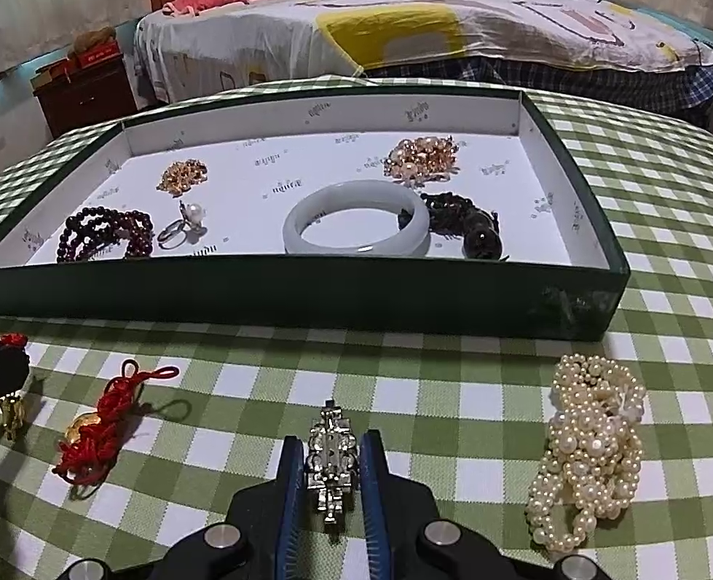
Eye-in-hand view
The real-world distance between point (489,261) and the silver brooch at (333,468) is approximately 0.078 m.
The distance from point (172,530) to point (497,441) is 0.103 m.
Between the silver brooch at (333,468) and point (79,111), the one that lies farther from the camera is point (79,111).
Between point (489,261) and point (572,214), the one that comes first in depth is point (489,261).
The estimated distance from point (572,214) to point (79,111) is 2.235 m.
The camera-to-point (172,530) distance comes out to 0.111 m.
